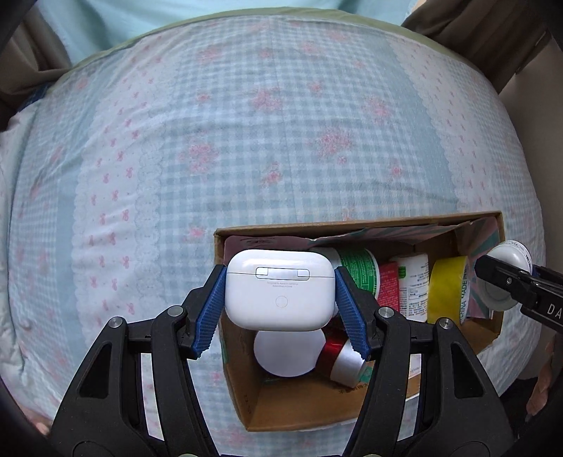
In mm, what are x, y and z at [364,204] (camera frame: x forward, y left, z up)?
(250, -99, 13)

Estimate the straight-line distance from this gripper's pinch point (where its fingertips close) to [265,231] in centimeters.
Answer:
2.9

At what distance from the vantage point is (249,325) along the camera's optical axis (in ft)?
0.334

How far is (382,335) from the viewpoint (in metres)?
0.070

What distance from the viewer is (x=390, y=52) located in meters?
0.316

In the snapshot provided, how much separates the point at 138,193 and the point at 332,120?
0.904 feet

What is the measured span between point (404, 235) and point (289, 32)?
40.4 cm

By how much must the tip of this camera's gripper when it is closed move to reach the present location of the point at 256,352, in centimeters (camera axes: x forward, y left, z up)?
(4.1, 2.4, -9.3)

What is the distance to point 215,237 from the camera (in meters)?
0.137

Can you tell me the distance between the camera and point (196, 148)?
25.2 centimetres

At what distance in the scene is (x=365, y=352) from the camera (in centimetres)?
6.6

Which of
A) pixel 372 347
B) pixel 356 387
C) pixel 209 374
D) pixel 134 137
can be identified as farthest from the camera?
pixel 134 137

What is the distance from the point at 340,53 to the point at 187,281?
43.1cm

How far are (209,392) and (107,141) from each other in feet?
1.295

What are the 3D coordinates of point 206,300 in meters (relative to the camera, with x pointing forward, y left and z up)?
(0.090, 0.035, -0.039)

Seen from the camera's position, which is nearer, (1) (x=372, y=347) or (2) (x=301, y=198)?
(1) (x=372, y=347)

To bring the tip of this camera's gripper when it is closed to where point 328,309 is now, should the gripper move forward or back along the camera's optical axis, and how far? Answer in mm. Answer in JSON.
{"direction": "back", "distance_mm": 29}

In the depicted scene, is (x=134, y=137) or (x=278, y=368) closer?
(x=278, y=368)

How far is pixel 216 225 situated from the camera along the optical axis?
23.5 cm

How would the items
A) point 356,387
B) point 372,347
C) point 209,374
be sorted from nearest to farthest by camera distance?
point 372,347
point 356,387
point 209,374

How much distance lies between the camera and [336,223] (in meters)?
0.142

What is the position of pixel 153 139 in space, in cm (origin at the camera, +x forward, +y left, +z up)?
(25.2, 18.0, 10.6)

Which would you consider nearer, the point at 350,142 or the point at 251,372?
the point at 251,372

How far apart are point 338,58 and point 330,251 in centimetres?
33.1

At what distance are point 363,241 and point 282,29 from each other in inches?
16.09

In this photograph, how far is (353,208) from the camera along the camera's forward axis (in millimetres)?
248

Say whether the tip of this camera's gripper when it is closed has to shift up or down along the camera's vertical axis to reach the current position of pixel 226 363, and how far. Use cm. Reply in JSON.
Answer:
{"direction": "down", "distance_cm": 6.7}
